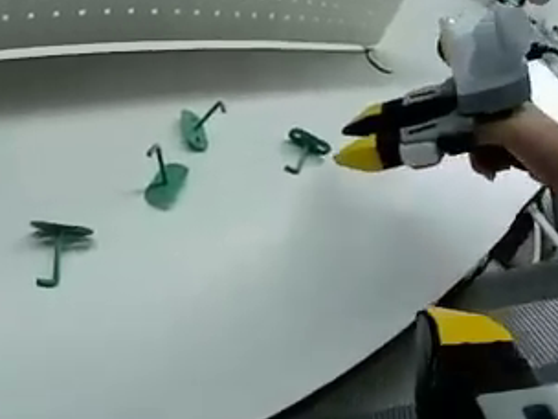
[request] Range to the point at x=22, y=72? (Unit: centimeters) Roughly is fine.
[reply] 30 cm
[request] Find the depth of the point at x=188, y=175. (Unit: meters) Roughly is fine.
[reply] 0.32 m
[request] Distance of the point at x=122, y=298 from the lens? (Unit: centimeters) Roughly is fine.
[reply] 24 cm
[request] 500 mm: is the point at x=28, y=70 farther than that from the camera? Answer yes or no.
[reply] no
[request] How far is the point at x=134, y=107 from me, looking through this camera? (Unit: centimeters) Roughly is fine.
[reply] 33 cm
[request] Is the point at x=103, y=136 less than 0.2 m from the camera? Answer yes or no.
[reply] no
